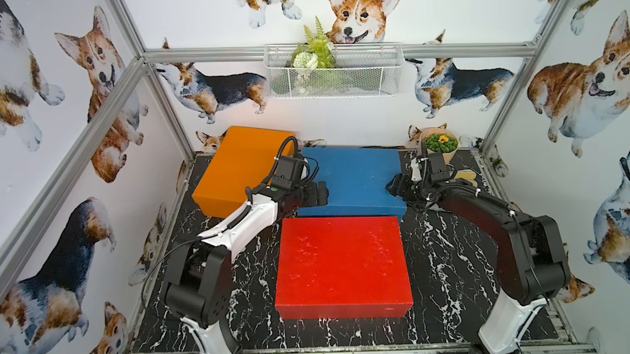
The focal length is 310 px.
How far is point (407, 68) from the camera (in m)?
1.01
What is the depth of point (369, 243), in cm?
86.4
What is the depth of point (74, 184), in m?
0.65
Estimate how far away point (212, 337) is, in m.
0.54
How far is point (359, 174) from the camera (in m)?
1.02
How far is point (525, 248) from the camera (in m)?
0.50
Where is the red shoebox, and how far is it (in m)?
(359, 267), 0.792 m
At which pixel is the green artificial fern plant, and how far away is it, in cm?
(316, 53), 84.0 cm
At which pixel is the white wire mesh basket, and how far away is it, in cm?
(293, 70), 85.5 cm
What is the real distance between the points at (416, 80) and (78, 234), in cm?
104.2
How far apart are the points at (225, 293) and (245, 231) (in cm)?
10.8
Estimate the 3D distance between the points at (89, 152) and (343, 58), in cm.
69.9
